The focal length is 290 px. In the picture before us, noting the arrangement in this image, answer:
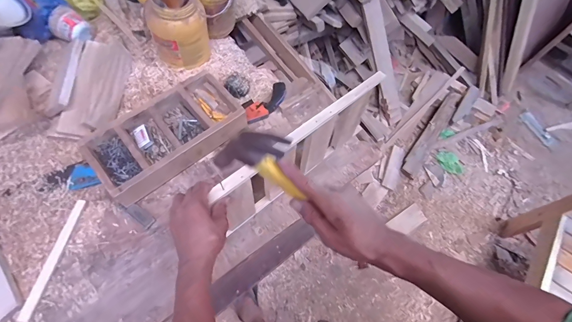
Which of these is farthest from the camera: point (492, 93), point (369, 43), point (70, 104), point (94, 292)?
point (492, 93)

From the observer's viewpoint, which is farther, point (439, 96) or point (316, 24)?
point (439, 96)

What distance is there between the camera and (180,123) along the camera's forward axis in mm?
782

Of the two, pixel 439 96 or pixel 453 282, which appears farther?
pixel 439 96

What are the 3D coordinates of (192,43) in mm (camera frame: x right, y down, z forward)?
(-266, -336, 815)

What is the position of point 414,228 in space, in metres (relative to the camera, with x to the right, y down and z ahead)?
(0.680, 0.357, 1.514)

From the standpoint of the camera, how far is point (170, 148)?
0.748 m

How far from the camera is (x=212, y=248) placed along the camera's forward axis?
0.444 metres

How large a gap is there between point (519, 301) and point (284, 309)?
1.165 metres

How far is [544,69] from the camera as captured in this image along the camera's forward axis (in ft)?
6.972

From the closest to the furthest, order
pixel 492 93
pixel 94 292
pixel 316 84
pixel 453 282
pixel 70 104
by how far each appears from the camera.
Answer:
pixel 453 282 → pixel 94 292 → pixel 70 104 → pixel 316 84 → pixel 492 93

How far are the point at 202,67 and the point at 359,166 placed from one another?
580 millimetres

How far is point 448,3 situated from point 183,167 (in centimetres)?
179.8

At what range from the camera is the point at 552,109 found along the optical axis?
2148 millimetres

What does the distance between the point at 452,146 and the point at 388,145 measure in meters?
0.427

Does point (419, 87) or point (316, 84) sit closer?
point (316, 84)

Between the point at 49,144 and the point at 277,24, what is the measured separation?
40.69 inches

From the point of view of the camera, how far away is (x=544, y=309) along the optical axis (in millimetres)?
324

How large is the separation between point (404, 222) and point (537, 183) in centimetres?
103.0

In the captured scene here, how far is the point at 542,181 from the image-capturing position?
71.81 inches

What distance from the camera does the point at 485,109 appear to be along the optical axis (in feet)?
6.307

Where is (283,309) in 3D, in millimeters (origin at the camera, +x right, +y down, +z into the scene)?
(-13, 693, 1326)

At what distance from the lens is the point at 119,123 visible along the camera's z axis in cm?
72.3
